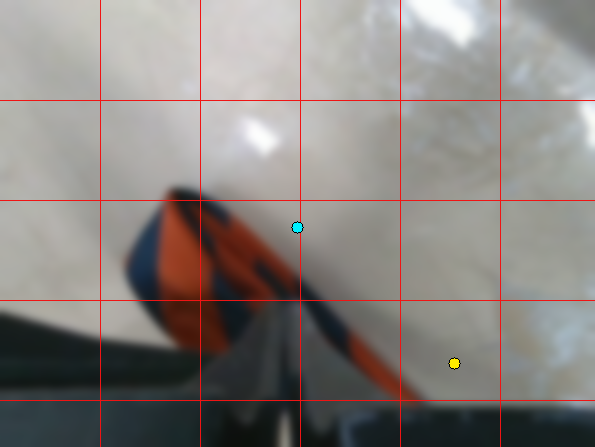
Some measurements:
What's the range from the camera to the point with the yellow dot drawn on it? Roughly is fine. 165 millimeters.
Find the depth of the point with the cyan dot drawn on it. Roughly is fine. 180 millimeters.
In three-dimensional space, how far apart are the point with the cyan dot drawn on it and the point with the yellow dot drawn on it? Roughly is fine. 72 millimeters.
